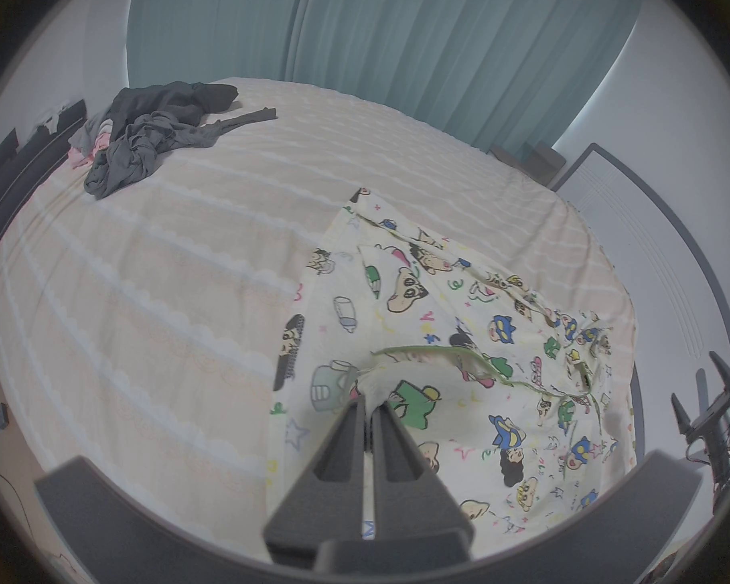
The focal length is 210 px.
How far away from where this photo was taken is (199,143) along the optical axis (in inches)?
10.93

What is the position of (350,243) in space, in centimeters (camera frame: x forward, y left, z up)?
(24.4, 1.7, 5.8)

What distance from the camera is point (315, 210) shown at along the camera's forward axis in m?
0.264

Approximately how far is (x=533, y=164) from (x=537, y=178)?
0.121 m

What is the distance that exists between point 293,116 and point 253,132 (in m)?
0.161

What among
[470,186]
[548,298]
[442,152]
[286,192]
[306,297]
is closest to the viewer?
[306,297]

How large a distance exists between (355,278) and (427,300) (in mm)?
79

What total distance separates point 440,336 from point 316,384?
0.118 meters

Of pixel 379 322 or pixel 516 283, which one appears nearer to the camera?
pixel 379 322

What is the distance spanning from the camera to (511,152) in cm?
109.5

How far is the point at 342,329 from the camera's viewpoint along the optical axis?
187 millimetres

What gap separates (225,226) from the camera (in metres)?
0.213

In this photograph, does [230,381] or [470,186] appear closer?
[230,381]

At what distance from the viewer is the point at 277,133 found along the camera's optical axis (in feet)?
1.204

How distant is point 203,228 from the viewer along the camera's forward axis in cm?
20.3

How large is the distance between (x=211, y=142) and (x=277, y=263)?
341mm

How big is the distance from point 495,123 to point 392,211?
1.414m

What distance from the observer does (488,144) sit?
1.087 meters

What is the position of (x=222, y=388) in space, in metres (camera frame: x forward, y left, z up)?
(0.136, 0.114, -0.077)

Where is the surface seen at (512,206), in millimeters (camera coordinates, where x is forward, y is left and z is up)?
(512, -438, 255)

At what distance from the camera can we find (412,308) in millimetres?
206

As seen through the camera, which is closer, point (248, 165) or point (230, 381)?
point (230, 381)

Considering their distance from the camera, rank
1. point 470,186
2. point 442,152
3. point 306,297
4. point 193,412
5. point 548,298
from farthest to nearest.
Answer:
point 442,152
point 470,186
point 548,298
point 306,297
point 193,412
